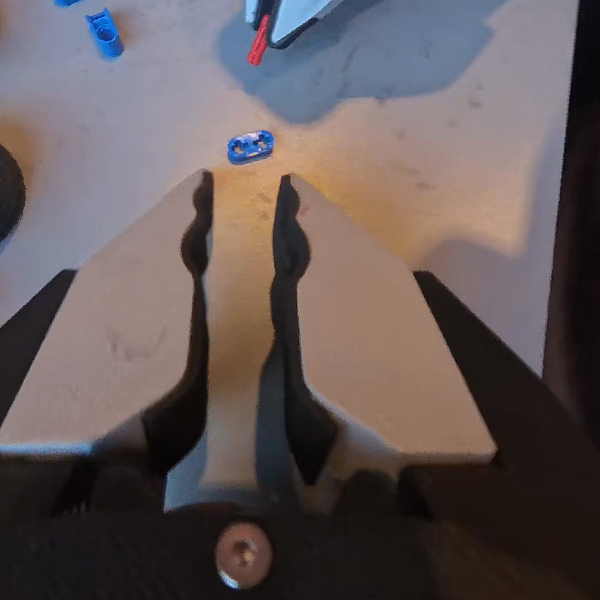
(1) depth of the spot at column 158, row 92
Solution: The depth is 14.8 cm.
(2) From this vantage point, how far off is the spot at column 548, row 396?
Solution: 7.8 cm from the camera.
(3) I'd like the distance from the camera to the spot at column 591, row 183.
Solution: Close to 19.9 cm.
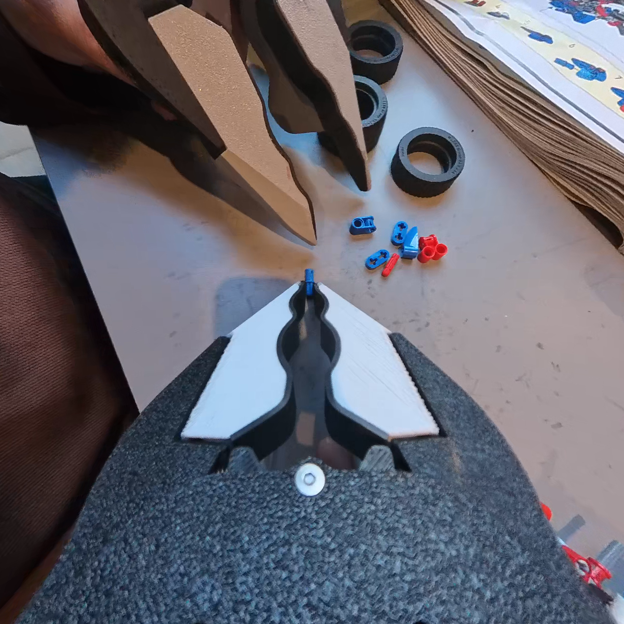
(4) depth of the spot at column 94, row 162
Solution: The depth is 17.0 cm.
(5) From this vantage point, how far off is the spot at column 385, row 615?
Solution: 3.7 cm from the camera.
(6) I'd like the distance from the camera to the spot at column 591, row 325.
Solution: Close to 15.5 cm.
